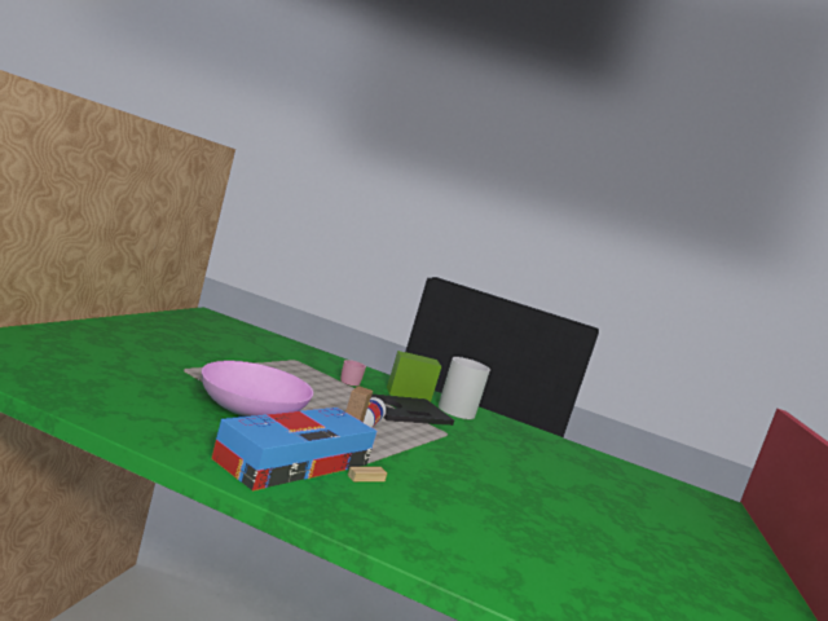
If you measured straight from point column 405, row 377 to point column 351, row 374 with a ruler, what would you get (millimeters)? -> 120 mm
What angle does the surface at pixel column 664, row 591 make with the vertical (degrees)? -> 90 deg
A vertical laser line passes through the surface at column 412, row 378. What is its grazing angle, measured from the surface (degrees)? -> 0 deg
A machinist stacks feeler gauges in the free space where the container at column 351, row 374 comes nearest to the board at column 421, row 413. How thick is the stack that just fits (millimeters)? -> 72 mm
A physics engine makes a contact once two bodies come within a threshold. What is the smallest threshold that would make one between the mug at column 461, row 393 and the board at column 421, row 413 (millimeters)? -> 30 mm
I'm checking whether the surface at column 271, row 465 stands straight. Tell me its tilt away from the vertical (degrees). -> 0 deg
